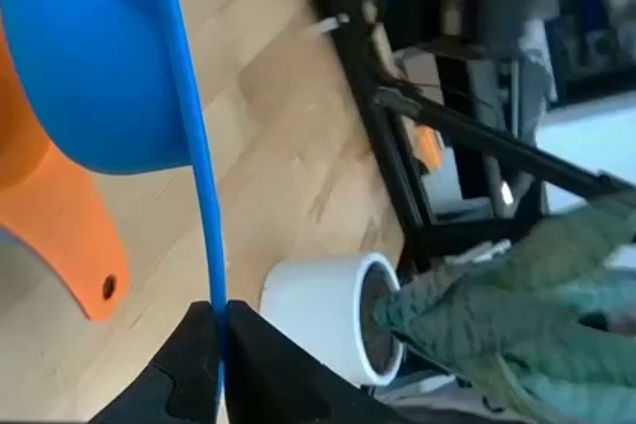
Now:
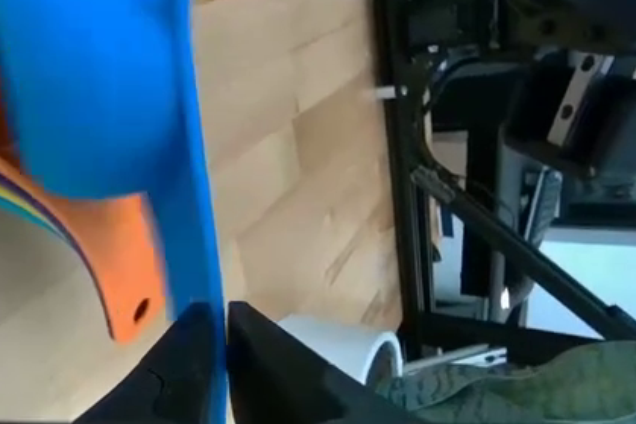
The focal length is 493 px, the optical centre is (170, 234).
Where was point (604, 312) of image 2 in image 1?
[595, 182]
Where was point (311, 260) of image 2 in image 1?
[291, 205]
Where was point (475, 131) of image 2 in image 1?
[437, 37]
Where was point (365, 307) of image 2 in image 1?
[360, 236]
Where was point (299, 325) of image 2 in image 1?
[290, 272]
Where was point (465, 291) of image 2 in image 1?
[466, 195]
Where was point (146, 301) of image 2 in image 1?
[112, 277]
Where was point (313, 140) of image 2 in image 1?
[262, 91]
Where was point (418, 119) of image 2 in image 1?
[367, 42]
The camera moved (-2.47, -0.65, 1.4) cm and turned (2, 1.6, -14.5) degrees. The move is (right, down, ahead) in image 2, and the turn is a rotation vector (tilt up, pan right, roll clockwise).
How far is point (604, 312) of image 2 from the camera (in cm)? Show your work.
In image 1: (595, 182)
Lens distortion: too large to triangulate
Estimated depth ~ 48.0 cm
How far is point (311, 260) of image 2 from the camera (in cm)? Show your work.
In image 1: (291, 205)
Lens distortion: small
Without the rotation = (291, 205) rotated by (-2, -1.6, 14.5) degrees = (278, 251)
Disparity in x = 278 - 311 = -33 px
Pixels from centre = 278 - 170 = 108 px
Depth = (focal length * move right - pixels from centre * move ahead) / disparity = (493 * (-2.47) - 108 * 1.4) / (-33) = (-1217.71 - 151.2) / (-33) = -1368.91 / (-33) = 41.5 cm
